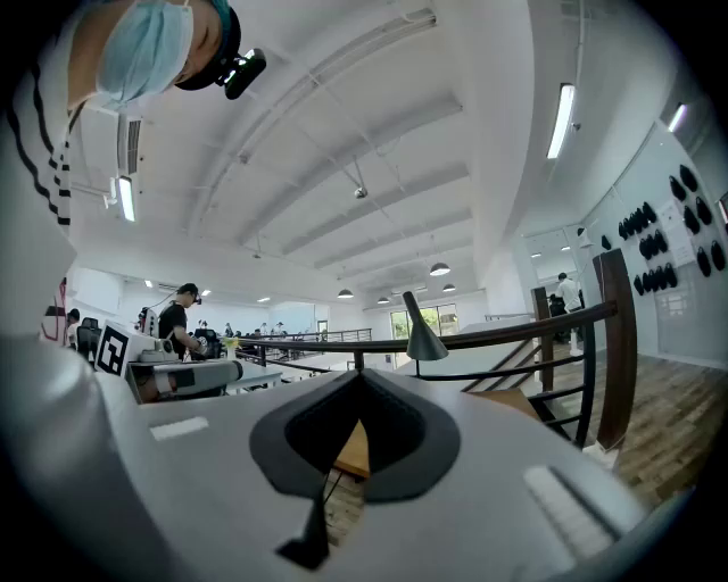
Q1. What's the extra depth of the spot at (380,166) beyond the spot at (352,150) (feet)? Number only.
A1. 1.3

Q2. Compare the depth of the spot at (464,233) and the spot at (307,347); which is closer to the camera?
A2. spot at (307,347)

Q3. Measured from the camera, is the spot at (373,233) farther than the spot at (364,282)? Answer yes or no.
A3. No

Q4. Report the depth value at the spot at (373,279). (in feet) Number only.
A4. 23.6

